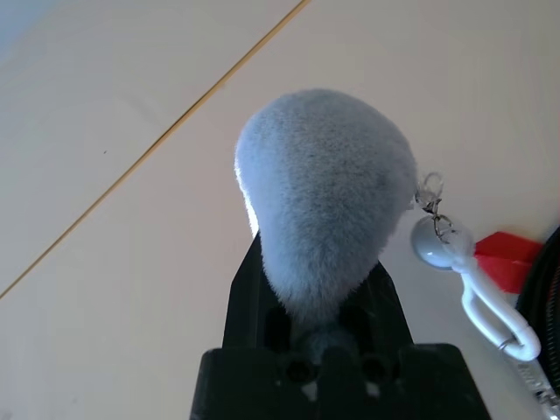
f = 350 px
Distance of pixel (376, 360) from the lens, in cm?
Answer:
Estimated at 6.2 cm.
Depth reading at pixel (302, 323), in cm?
Answer:
I'd say 8.5 cm.
Quick check: how far is the grey plush ball at (326, 218) from pixel (279, 129), in cm?
Answer:
Close to 3.0 cm.
If you measured straight from pixel (302, 323) to pixel (376, 360) with a ruler, what would you get, in cm?
Answer:
I'd say 2.5 cm.
The grey plush ball at (326, 218): less than 10 cm from camera? Reply YES or NO.
Answer:
YES
How far into the scene is pixel (339, 316), counting from the camera, in cm?
Answer:
Close to 8.6 cm.
What's the camera's distance to pixel (506, 274), in cm?
Answer:
It's about 16.1 cm away.
Please report the distance between the lens and pixel (508, 261). In cm, please.
Answer:
Maybe 16.2 cm.
